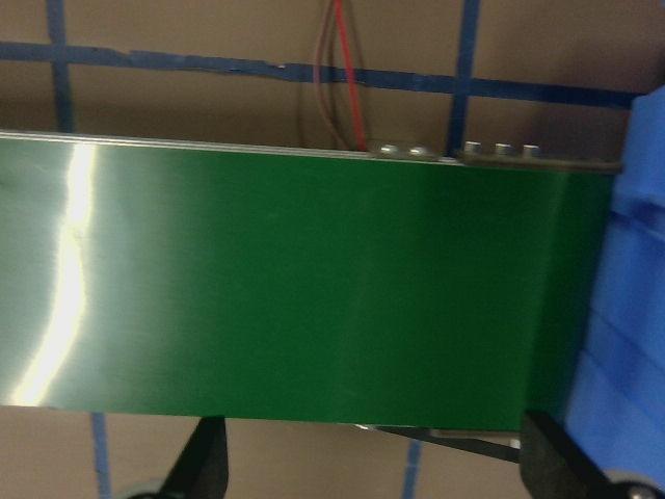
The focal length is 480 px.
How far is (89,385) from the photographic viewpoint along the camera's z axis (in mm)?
261

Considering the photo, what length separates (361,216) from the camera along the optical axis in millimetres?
238

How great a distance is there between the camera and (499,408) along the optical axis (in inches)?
10.71

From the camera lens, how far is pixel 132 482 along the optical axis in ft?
1.22

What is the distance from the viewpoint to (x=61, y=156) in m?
0.23

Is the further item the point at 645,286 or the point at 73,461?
the point at 73,461

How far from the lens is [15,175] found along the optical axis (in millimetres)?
228

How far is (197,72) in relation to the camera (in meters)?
0.28

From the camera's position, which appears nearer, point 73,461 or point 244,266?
point 244,266

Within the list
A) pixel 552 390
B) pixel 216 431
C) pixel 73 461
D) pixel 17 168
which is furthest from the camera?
pixel 73 461

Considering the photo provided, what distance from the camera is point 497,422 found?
0.28m

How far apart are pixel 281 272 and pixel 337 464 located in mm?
199

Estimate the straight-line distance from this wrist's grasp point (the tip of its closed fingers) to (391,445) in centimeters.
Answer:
22.5

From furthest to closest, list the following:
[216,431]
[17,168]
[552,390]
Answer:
[552,390], [17,168], [216,431]

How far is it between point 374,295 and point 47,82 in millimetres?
227

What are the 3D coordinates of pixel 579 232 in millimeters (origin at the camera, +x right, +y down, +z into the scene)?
(125, -7, 249)

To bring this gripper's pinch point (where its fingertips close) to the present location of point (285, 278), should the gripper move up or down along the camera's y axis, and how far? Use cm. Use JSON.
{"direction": "up", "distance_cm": 4.4}

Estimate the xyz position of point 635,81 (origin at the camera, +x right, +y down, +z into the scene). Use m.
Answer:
(0.177, -0.098, 0.285)

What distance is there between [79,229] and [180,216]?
5.1 centimetres

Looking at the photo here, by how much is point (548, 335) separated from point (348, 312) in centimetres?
11.1

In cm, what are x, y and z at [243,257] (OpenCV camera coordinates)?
(-4.8, 0.6, 24.3)

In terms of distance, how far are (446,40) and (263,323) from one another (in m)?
0.19

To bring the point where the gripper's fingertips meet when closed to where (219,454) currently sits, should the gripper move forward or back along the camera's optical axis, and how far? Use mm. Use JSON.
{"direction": "back", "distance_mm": 24}

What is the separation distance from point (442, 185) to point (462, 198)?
1.3cm

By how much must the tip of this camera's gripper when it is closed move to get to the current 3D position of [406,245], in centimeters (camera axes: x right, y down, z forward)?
(2.4, -6.0, 8.4)

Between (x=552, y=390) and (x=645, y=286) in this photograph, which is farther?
(x=552, y=390)

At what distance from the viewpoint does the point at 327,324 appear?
0.25 metres
